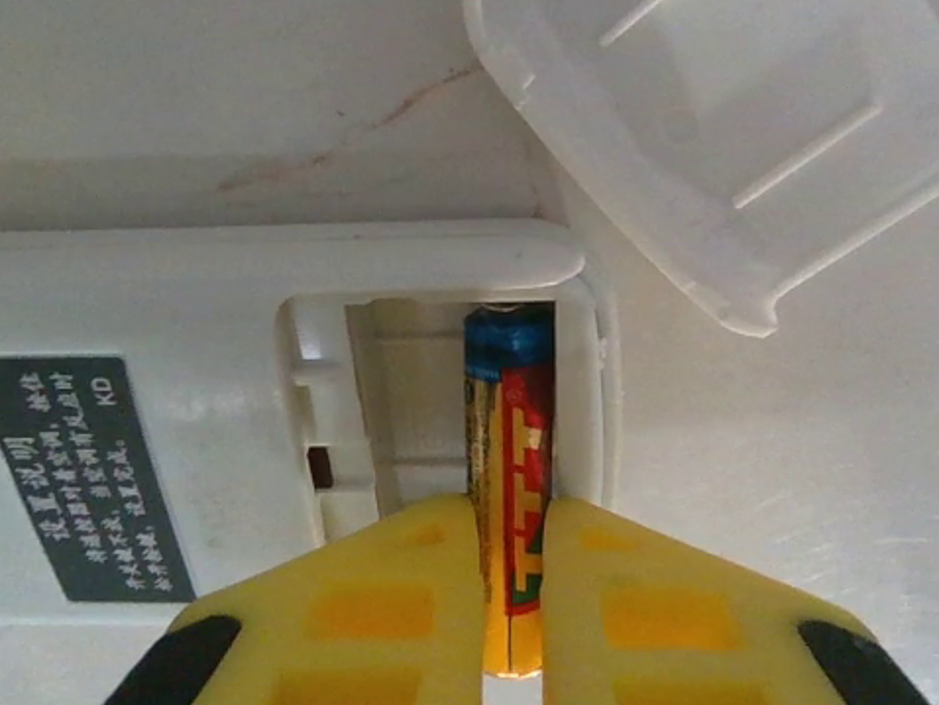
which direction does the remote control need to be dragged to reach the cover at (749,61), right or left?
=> right
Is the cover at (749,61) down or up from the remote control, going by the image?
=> up
